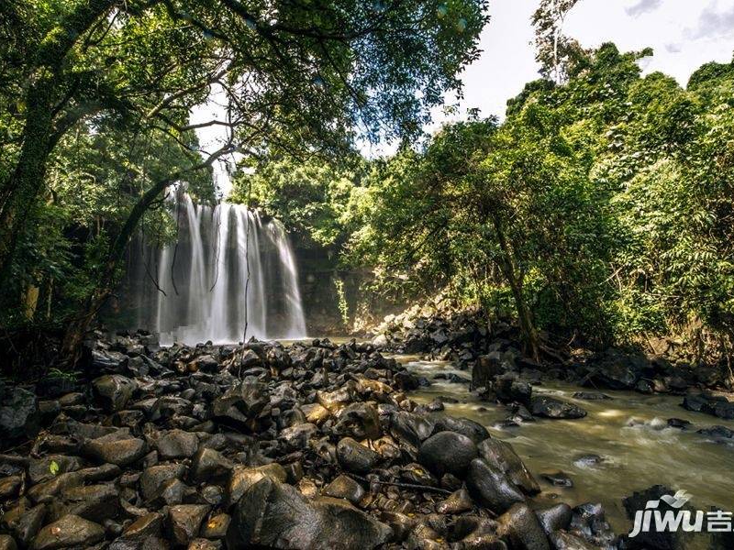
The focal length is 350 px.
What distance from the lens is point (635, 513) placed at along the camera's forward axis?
3112mm

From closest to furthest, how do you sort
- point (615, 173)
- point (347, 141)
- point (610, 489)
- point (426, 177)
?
1. point (610, 489)
2. point (347, 141)
3. point (426, 177)
4. point (615, 173)

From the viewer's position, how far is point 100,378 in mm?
5008

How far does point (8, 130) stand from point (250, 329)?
17.0 meters

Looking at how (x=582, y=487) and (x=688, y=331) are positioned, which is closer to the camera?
(x=582, y=487)

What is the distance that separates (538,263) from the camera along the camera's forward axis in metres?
9.35

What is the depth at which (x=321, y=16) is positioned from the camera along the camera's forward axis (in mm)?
4524

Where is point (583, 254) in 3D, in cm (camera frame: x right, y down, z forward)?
(591, -57, 952)

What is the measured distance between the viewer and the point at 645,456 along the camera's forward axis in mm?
4594

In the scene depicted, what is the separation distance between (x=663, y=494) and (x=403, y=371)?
17.6 feet

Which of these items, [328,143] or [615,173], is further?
[615,173]

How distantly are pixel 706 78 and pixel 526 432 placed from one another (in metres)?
26.6

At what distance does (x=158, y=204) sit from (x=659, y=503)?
8.67m

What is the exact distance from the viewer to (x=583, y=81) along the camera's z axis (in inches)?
708

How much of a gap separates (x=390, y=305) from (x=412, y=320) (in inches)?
219

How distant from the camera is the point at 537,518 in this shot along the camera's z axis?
2.80 m

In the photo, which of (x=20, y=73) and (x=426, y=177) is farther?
(x=426, y=177)

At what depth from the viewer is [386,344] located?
14.7m

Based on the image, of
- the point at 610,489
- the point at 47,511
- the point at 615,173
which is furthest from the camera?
the point at 615,173

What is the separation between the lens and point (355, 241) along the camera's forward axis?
17794 millimetres

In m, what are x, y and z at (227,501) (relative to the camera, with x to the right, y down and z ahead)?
(-1.13, 1.84, 2.81)

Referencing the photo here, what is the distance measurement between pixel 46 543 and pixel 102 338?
802 centimetres

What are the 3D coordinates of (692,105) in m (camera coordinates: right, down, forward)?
(9.75, -5.09, 10.44)
